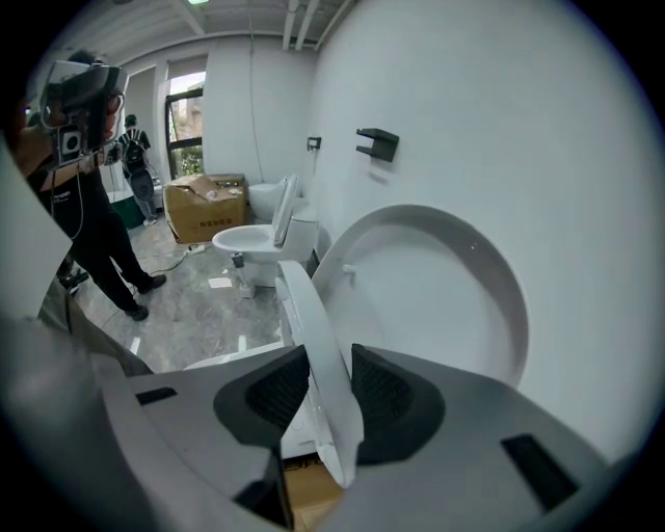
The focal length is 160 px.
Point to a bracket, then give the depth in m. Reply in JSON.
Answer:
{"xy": [375, 143], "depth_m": 0.501}

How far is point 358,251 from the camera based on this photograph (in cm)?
26.6

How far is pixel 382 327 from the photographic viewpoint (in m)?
0.233

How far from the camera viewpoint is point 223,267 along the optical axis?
1.253 metres

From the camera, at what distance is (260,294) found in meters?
1.141

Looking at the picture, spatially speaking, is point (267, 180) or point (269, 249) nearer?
point (269, 249)

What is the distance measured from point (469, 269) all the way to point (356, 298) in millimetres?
192

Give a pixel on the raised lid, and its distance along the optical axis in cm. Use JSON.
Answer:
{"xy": [457, 291], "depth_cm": 13.2}

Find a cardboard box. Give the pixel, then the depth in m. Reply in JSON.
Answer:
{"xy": [204, 213], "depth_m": 1.271}

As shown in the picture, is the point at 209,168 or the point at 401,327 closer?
the point at 401,327

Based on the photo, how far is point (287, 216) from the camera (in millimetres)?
859

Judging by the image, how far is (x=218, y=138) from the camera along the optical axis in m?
1.530

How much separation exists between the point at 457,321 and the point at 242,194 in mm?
1952

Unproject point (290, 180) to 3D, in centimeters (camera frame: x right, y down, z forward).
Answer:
(-24.5, -51.7, 83.6)

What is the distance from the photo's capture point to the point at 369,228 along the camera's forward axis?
0.233 metres

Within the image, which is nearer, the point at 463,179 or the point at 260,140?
the point at 463,179

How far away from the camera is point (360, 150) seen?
0.536 metres

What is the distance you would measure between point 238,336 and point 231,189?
62.73 inches

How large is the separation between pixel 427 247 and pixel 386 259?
0.222 ft

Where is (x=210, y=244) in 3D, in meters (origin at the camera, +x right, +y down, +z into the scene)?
(-1.306, -0.251, 1.430)
